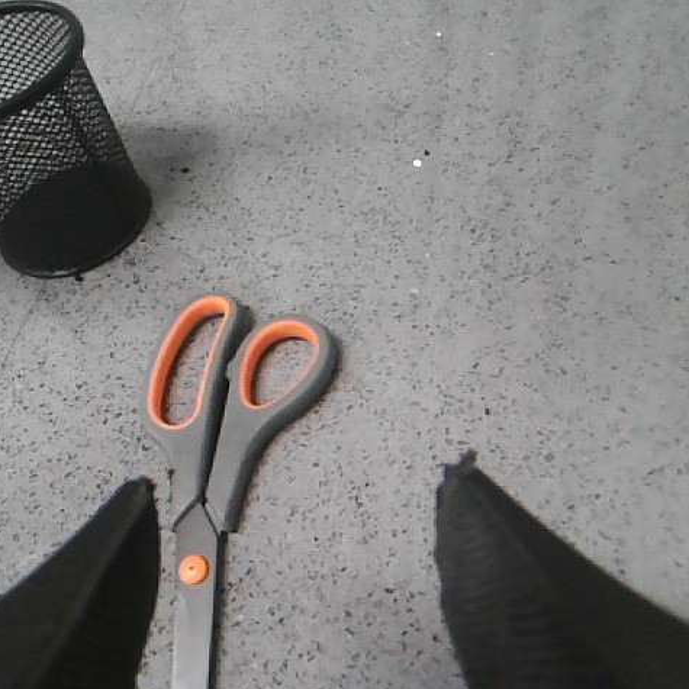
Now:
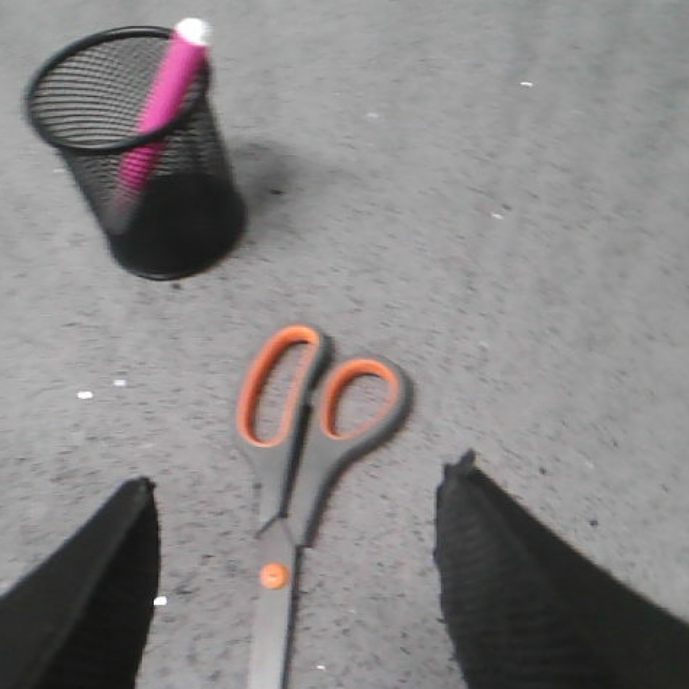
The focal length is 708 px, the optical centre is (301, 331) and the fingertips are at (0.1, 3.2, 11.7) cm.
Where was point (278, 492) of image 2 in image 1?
[195, 476]
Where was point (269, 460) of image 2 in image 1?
[183, 444]
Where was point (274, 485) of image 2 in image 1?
[190, 469]
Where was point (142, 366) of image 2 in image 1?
[42, 365]
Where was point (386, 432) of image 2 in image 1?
[313, 396]
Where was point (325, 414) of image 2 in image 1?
[244, 385]
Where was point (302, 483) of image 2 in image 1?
[221, 463]
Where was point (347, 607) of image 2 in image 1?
[281, 592]
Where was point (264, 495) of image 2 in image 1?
[179, 482]
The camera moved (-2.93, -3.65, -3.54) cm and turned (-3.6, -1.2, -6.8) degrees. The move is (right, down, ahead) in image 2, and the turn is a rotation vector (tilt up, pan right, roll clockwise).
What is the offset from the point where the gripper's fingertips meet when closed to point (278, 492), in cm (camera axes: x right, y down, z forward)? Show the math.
In image 1: (195, 476)
Lens distortion: small
Corrected for the turn = (195, 476) rotated by (3.6, 1.2, 6.8) degrees = (198, 417)
Disparity in x = 198 − 278 = -80 px
Pixels from centre = 198 − 301 = -103 px
Depth = (focal length × move right − pixels from centre × move ahead) / disparity = (708 × (-2.93) − (-103) × (-3.54)) / (-80) = (-2074.44 − 364.62) / (-80) = -2439.06 / (-80) = 30.5 cm
Right of the camera = (x − centre x) × depth / focal length = (278 − 301) × 30.5 / 708 = -1.0 cm
Down from the camera = (y − centre y) × depth / focal length = (492 − 331) × 30.5 / 708 = 6.9 cm
Offset = (right, down, depth) − fingertips = (-1.0, 6.9, 30.5) − (0.1, 3.2, 11.7) = (-1.1, 3.7, 18.8) cm
Between the fingers? no
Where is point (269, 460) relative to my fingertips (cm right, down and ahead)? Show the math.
In image 1: (183, 444)
Lens distortion: small
Corrected for the turn = (183, 444) rotated by (3.6, 1.2, 6.8) degrees = (189, 385)
Disparity in x = 189 − 269 = -80 px
Pixels from centre = 189 − 301 = -112 px
Depth = (focal length × move right − pixels from centre × move ahead) / disparity = (708 × (-2.93) − (-112) × (-3.54)) / (-80) = (-2074.44 − 396.48) / (-80) = -2470.92 / (-80) = 30.9 cm
Right of the camera = (x − centre x) × depth / focal length = (269 − 301) × 30.9 / 708 = -1.4 cm
Down from the camera = (y − centre y) × depth / focal length = (460 − 331) × 30.9 / 708 = 5.6 cm
Offset = (right, down, depth) − fingertips = (-1.4, 5.6, 30.9) − (0.1, 3.2, 11.7) = (-1.5, 2.4, 19.2) cm
Between the fingers? no
